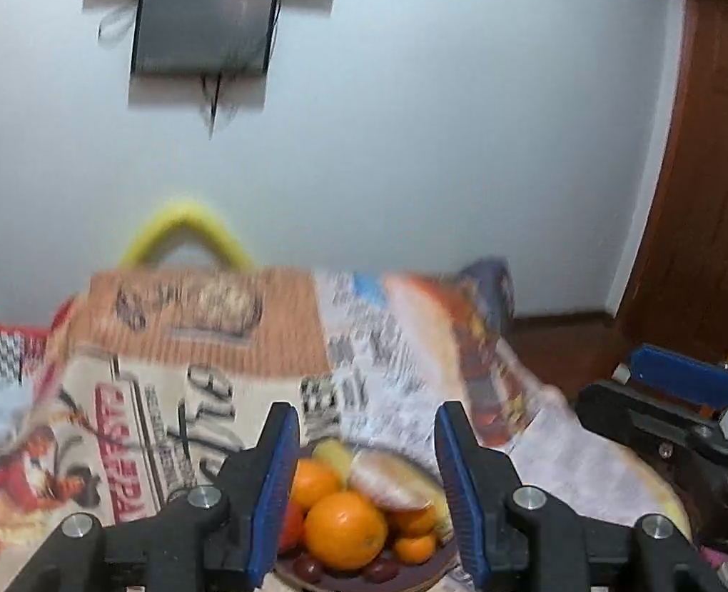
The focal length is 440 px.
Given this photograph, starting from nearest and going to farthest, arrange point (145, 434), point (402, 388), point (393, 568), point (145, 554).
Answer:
point (145, 554) < point (393, 568) < point (145, 434) < point (402, 388)

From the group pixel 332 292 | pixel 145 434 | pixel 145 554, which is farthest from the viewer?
pixel 332 292

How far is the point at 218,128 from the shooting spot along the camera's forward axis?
1.190m

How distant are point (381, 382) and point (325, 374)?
72mm

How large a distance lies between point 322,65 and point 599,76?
3.960ft

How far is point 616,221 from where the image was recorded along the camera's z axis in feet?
6.308

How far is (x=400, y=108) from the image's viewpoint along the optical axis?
4.404ft

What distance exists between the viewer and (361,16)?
1164 millimetres

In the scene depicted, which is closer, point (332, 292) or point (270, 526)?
point (270, 526)

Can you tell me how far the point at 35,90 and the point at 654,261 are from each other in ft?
8.609

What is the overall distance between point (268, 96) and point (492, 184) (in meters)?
0.883

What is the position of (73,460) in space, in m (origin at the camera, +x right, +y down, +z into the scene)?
(-0.276, 0.154, 0.327)

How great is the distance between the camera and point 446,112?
4.590 ft

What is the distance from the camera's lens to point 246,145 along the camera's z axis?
124.0cm

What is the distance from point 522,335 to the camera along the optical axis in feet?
6.404

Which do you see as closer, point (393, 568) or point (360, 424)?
point (393, 568)

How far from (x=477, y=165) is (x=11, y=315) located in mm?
1764

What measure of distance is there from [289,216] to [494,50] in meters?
0.940

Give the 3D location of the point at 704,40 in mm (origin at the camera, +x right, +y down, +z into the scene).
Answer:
(1607, -1223, 1332)

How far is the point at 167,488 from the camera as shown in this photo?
0.353 metres

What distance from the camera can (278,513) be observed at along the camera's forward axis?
0.083 meters

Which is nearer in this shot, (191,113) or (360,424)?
(360,424)

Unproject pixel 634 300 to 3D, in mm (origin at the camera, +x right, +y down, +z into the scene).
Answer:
(1404, 21, 1976)
